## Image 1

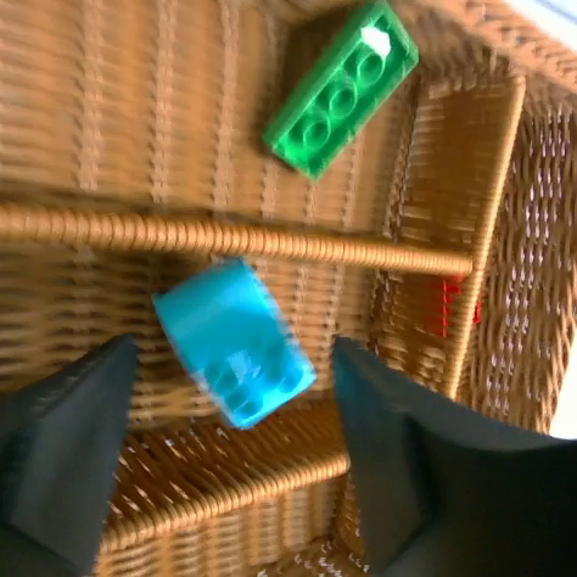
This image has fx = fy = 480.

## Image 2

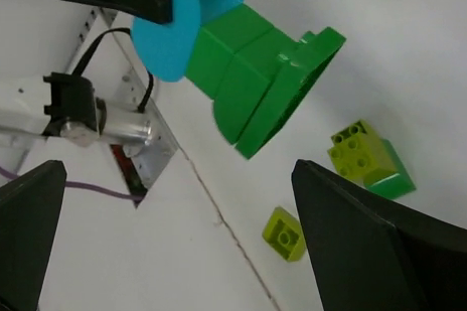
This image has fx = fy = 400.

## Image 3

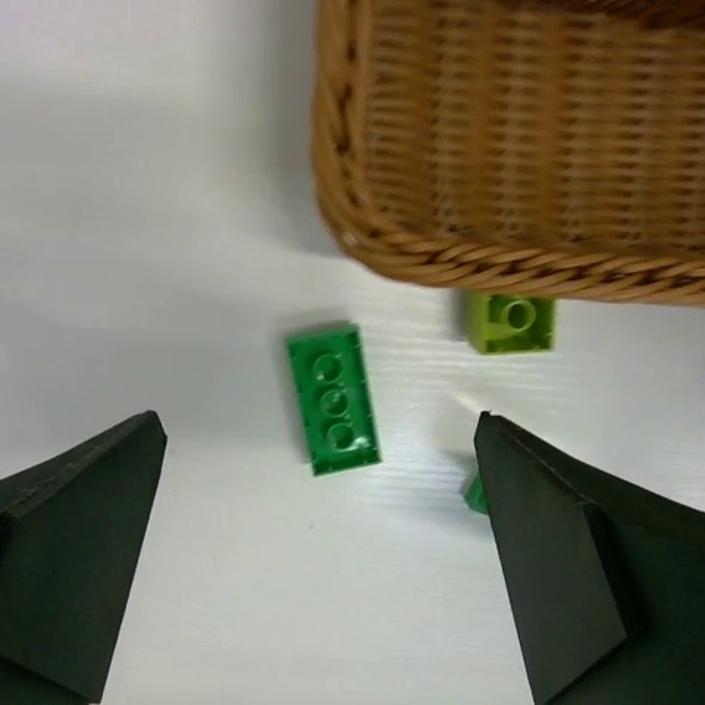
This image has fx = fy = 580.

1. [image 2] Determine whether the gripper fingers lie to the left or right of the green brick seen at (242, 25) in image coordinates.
left
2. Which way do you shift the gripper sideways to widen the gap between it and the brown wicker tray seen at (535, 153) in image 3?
left
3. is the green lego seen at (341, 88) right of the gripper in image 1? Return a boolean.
True
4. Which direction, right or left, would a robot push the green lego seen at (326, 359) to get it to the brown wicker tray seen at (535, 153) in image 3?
right
